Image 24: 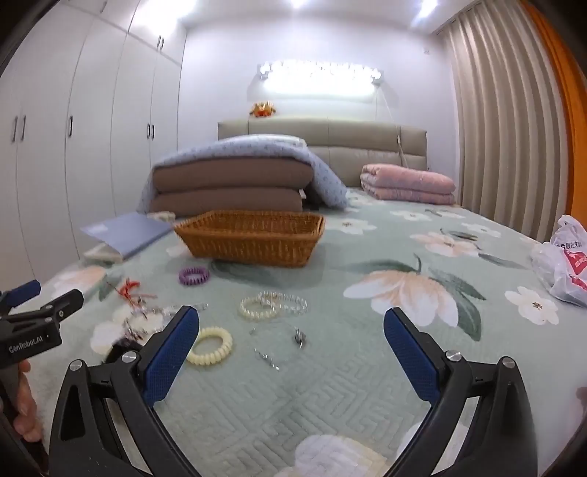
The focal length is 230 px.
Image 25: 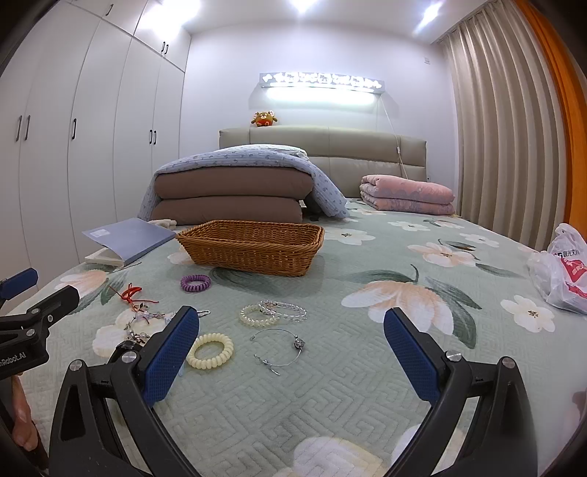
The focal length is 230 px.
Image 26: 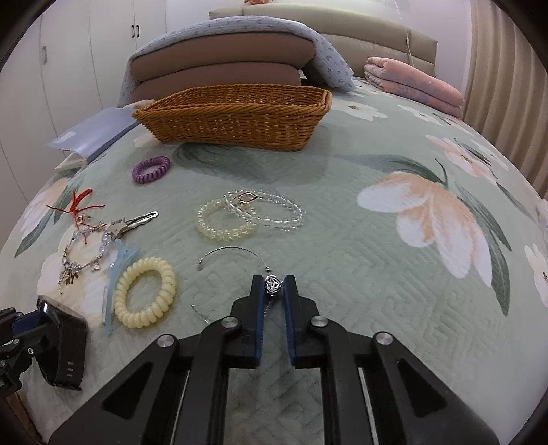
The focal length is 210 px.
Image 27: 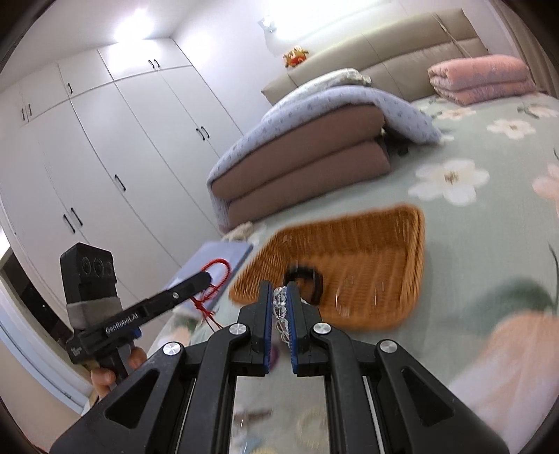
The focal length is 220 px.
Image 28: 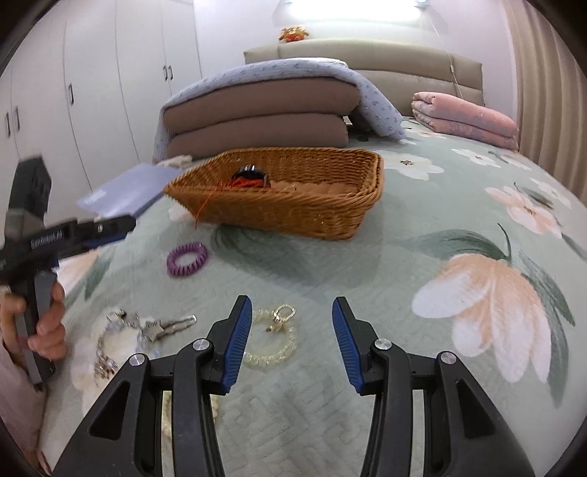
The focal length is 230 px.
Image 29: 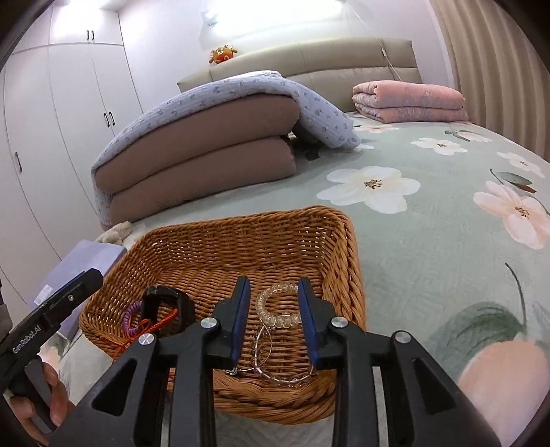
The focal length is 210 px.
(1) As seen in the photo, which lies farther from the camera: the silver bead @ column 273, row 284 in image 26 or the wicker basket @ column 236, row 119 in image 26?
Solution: the wicker basket
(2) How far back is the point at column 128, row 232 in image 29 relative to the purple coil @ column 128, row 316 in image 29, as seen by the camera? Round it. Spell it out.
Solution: twenty-eight centimetres
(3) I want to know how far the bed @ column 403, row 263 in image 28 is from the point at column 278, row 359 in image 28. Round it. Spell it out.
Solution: fifteen centimetres
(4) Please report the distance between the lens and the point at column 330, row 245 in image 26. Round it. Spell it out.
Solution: fifteen centimetres
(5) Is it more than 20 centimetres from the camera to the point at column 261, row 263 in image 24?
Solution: yes
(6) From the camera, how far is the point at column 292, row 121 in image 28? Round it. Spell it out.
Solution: fifty-seven centimetres
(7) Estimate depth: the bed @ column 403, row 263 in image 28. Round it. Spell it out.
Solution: twenty-one centimetres
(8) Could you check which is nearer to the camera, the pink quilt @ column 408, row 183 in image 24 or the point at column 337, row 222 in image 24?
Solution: the point at column 337, row 222 in image 24
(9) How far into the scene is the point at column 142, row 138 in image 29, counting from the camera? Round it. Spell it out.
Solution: forty-four centimetres
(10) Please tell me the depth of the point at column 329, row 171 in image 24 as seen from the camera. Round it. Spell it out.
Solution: eighty-three centimetres
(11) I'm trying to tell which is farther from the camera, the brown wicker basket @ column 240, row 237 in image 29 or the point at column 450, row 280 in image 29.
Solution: the brown wicker basket @ column 240, row 237 in image 29
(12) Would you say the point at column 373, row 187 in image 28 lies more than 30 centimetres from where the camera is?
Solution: no
